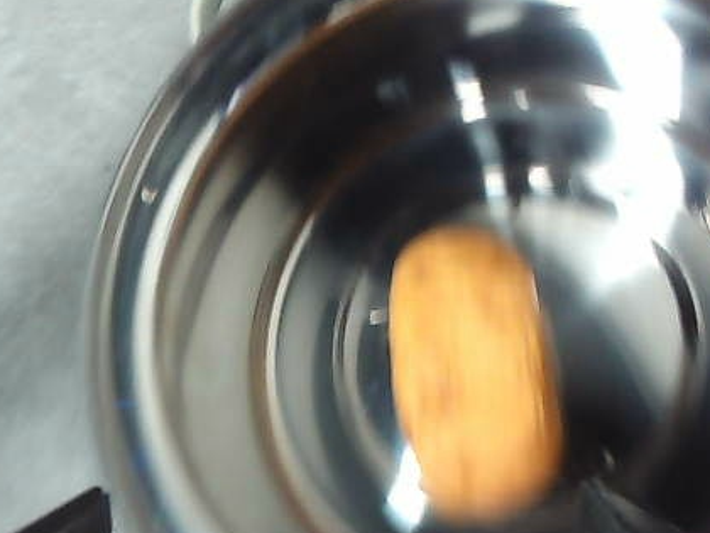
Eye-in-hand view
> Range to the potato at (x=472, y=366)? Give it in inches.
approx. 9.2 in
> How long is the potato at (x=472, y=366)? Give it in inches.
approx. 3.8 in
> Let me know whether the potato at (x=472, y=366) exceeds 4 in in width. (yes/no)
no
